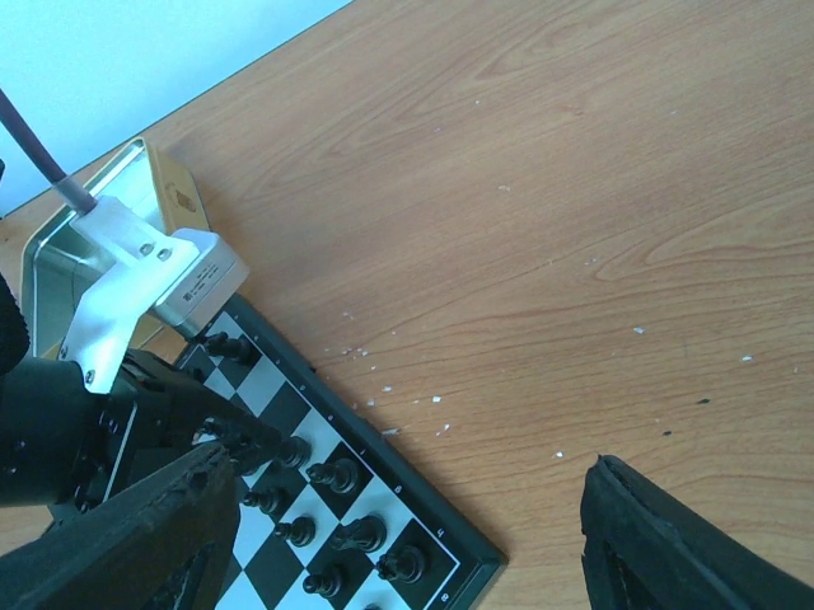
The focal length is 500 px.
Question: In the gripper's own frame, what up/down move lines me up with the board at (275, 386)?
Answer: down: 13.0 cm

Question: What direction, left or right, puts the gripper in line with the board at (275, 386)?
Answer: left

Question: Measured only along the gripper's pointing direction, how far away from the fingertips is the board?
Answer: 19.7 cm

